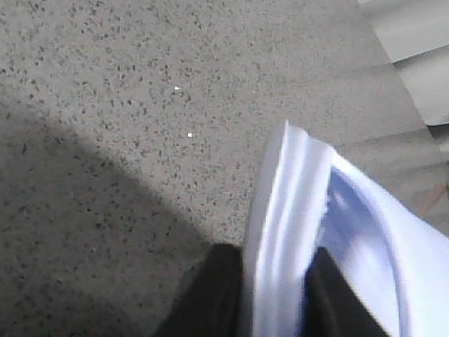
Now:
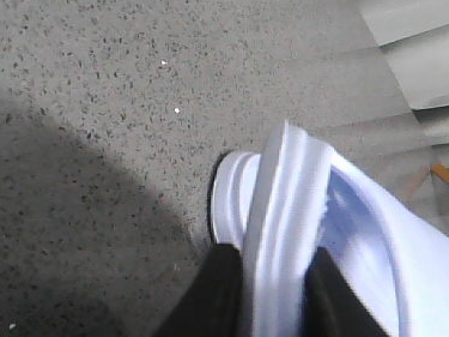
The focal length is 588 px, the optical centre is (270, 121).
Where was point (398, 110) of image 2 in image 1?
[412, 126]
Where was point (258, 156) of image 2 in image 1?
hidden
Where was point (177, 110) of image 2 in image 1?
[191, 135]
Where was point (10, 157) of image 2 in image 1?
[25, 187]
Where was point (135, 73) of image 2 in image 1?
[149, 100]
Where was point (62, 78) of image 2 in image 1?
[77, 107]
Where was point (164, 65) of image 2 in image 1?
[177, 90]
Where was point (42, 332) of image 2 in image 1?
out of view
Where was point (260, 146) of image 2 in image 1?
hidden
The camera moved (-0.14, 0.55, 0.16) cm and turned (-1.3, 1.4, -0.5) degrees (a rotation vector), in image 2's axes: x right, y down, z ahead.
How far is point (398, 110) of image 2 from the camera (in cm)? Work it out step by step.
In image 1: (412, 126)
Lens distortion: small
With the camera's turn undone = (412, 126) rotated by (1.3, -1.4, 0.5) degrees = (397, 114)
Parallax in y = 114 - 110 = 4 px, too small to triangulate
Depth by eye ≈ 84.8 cm
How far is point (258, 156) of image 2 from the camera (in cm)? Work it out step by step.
In image 1: hidden, so can't triangulate
Depth by eye ≈ 35.5 cm
